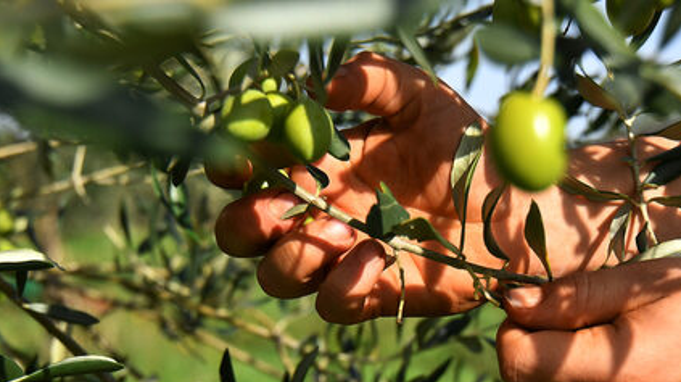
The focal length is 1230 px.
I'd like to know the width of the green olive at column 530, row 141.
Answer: The green olive at column 530, row 141 has a width of 0.019 m.
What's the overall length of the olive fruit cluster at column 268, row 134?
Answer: In the real world, the longest dimension of the olive fruit cluster at column 268, row 134 is about 0.042 m.
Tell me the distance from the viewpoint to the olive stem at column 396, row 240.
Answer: The distance between the camera and the olive stem at column 396, row 240 comes out to 0.454 m.
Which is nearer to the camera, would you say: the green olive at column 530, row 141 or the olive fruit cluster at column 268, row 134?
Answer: In the depth comparison of the green olive at column 530, row 141 and the olive fruit cluster at column 268, row 134, the closer one is the green olive.
